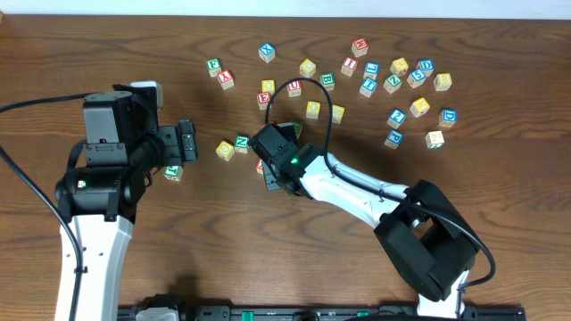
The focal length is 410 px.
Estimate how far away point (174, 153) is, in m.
0.627
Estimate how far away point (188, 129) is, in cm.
63.9
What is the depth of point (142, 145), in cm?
56.7
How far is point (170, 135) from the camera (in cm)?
61.6
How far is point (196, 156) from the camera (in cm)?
65.3
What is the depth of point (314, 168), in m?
0.622
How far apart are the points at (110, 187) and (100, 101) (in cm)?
10.9
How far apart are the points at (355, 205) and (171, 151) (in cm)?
29.0
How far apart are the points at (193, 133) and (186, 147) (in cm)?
2.5
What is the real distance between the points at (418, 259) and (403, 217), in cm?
5.6
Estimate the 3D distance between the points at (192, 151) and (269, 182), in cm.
22.2
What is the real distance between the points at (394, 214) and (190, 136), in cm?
33.2
